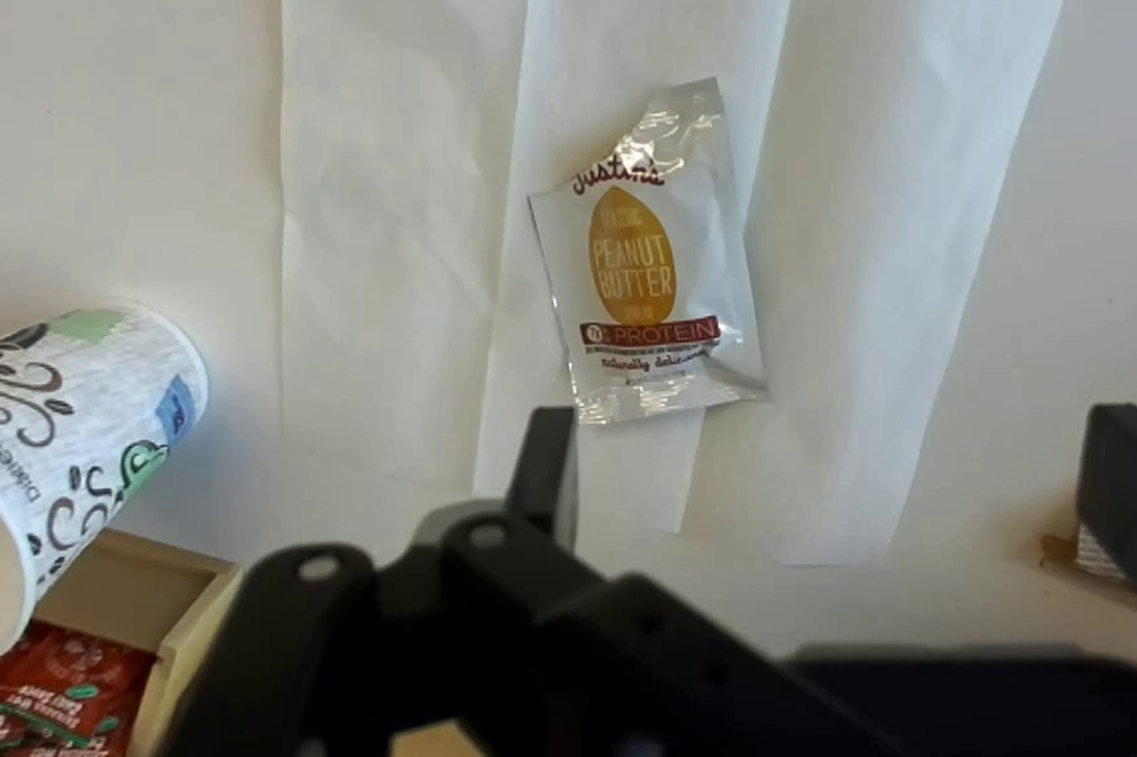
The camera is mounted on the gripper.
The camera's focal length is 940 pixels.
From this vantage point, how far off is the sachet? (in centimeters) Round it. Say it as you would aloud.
Thirty-three centimetres.

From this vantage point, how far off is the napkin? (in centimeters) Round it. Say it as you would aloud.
Thirty centimetres.

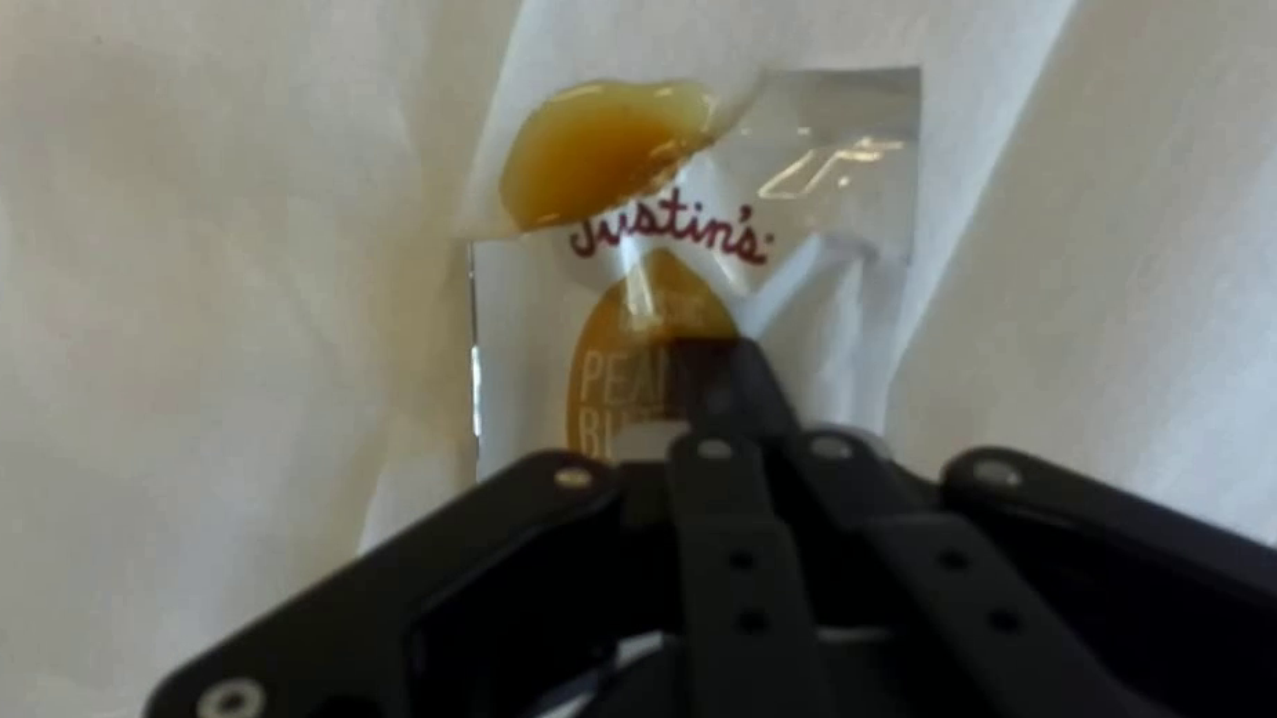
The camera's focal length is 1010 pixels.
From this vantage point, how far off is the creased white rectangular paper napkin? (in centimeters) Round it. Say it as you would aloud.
Seventeen centimetres.

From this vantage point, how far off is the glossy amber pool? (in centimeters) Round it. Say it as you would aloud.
Sixteen centimetres.

